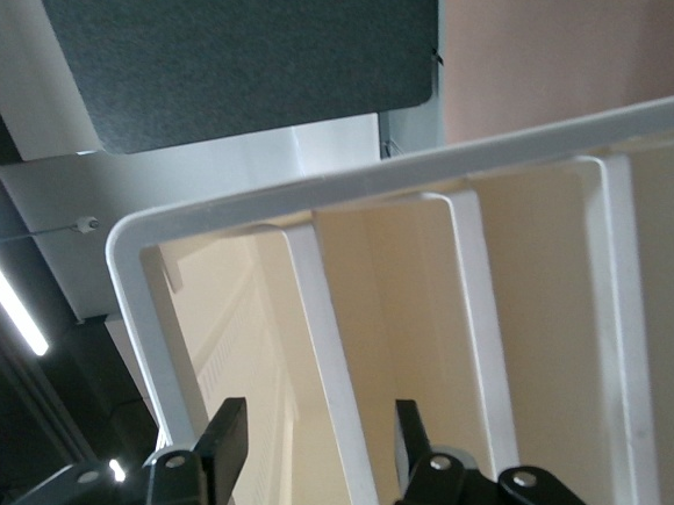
distance from pixel (500, 333) to the drawer located at (321, 333) (inches) ... 3
the drawer located at (321, 333) observed depth (inches) ... 7
camera range to pixel (203, 348) (inches) ... 8
camera range to pixel (500, 333) (inches) ... 8
lens-to-pixel (324, 354) distance (inches) ... 7
